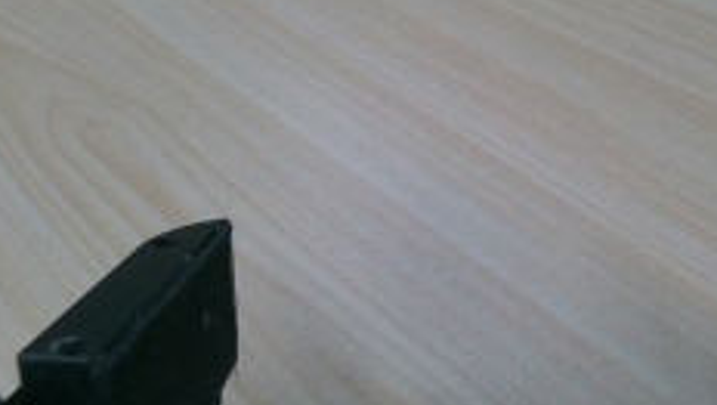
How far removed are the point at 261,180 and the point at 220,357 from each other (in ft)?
0.27

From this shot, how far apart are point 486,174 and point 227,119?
0.07 m

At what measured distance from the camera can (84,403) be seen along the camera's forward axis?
2.50 inches

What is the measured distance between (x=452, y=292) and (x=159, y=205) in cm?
7.4

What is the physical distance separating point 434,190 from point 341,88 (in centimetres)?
4.5

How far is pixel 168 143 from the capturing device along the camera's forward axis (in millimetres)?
179

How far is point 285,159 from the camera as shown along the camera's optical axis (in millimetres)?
173

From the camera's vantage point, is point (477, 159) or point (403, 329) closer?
point (403, 329)

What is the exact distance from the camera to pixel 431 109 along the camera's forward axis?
180mm

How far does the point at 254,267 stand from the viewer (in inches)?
6.04

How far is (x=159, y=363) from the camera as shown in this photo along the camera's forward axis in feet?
0.24

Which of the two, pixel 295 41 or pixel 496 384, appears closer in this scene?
pixel 496 384

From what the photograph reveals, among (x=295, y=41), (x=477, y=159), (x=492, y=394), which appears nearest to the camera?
(x=492, y=394)

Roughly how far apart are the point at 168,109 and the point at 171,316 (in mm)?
121

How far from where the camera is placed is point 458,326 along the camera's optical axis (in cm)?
14.0

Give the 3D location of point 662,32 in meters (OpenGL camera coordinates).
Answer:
(0.091, 0.051, -0.194)

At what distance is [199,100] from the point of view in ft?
0.62

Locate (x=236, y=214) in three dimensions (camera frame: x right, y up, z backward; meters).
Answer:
(-0.029, -0.003, -0.163)

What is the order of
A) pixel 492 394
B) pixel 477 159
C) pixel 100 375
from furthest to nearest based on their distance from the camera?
pixel 477 159
pixel 492 394
pixel 100 375

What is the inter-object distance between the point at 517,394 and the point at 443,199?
51 mm

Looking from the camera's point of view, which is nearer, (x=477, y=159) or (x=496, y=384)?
(x=496, y=384)

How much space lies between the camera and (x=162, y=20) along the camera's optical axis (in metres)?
0.21

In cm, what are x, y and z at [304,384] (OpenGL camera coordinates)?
(-1.0, -3.6, -13.5)
